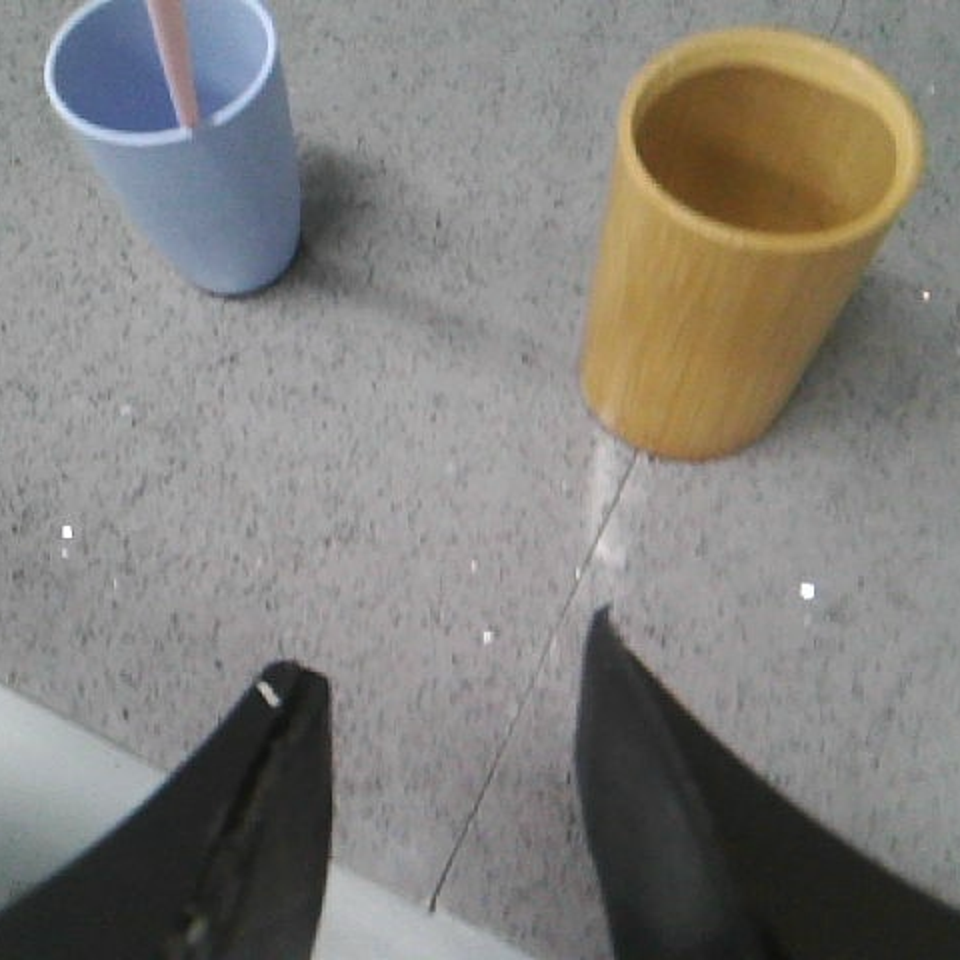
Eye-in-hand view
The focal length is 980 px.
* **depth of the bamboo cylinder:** 25.6 centimeters
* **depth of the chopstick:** 25.9 centimeters
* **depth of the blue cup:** 32.0 centimeters
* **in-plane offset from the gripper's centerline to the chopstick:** 7.2 centimeters to the left, 7.8 centimeters up
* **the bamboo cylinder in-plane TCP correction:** 7.8 centimeters to the right, 3.4 centimeters up
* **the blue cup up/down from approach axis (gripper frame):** 5.1 centimeters up
